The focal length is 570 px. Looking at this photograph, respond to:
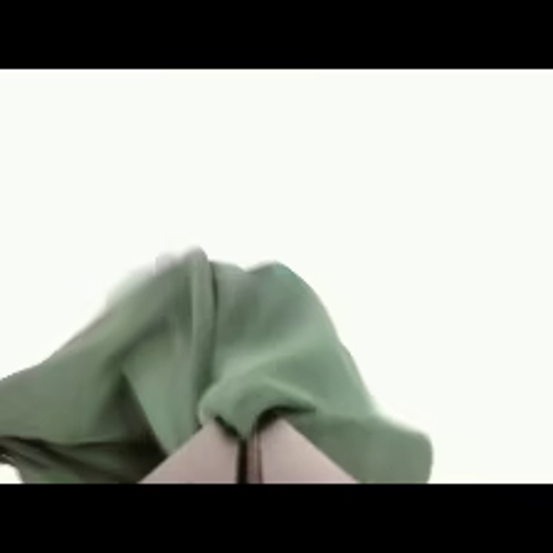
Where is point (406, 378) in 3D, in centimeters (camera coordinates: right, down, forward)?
(10.4, 4.5, 35.6)

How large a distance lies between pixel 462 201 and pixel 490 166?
25 mm

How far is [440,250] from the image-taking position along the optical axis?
1.164 ft

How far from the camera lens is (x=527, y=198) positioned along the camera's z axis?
12.96 inches

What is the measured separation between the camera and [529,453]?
0.313m

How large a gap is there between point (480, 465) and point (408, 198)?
0.170m

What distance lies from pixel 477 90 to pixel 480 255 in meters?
0.105

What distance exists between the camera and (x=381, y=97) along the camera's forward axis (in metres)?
0.386

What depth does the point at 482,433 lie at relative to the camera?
32.7cm

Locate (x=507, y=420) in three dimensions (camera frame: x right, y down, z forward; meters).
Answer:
(0.151, 0.064, 0.321)

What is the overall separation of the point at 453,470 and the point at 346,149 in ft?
0.729

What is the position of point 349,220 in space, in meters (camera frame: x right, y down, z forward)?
(0.076, -0.060, 0.393)

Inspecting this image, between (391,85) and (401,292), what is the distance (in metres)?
0.142

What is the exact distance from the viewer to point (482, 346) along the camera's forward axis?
0.333 m

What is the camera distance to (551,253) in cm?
32.0

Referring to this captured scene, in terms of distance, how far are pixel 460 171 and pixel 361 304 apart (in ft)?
0.339

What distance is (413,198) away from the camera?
36.8cm

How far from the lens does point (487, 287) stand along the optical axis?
1.103 feet
